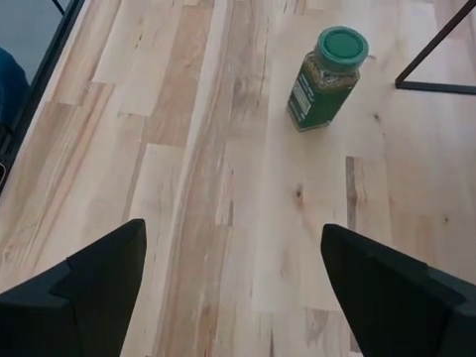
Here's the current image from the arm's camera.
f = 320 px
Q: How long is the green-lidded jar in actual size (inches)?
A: Looks like 4.3 inches.
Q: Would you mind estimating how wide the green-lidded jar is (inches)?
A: The green-lidded jar: about 2.1 inches.
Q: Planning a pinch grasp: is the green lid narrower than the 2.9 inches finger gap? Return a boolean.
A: true
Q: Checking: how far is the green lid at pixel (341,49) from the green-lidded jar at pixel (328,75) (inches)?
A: It's about 1.0 inches.
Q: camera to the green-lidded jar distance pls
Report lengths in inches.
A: 11.6 inches, roughly.
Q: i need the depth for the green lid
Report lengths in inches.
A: Around 11.0 inches.
